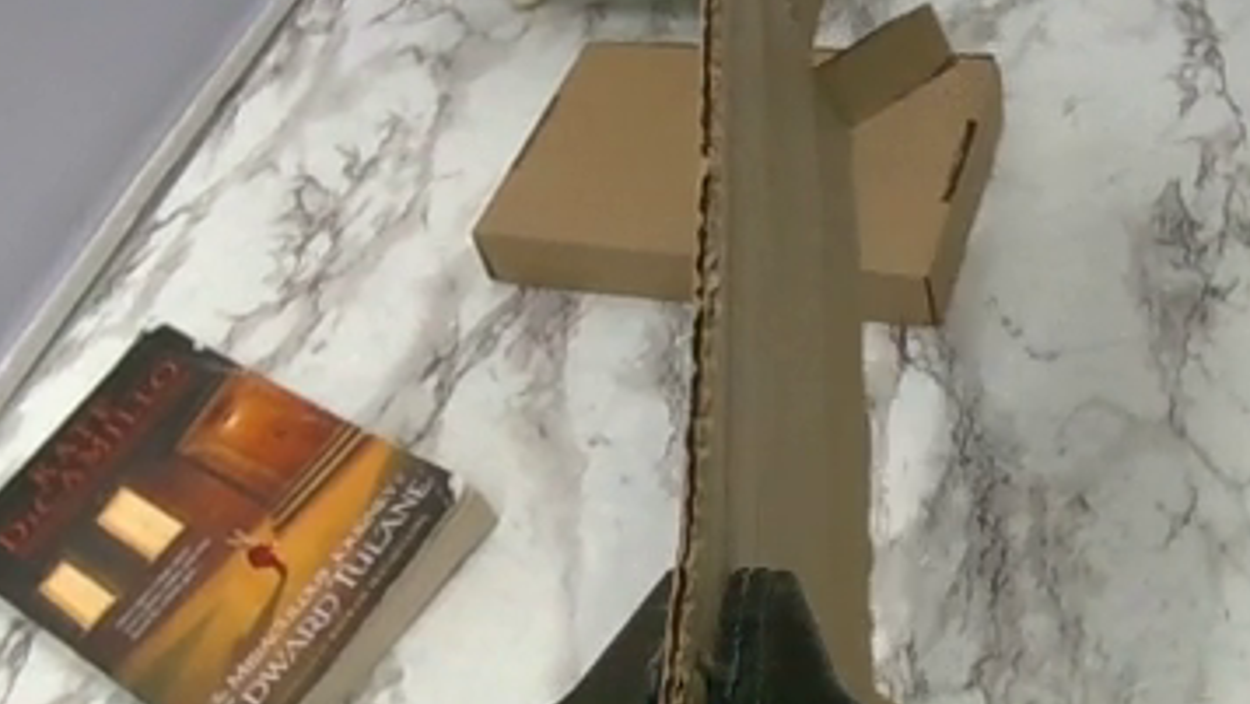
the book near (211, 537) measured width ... 125 millimeters
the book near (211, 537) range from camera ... 527 millimeters
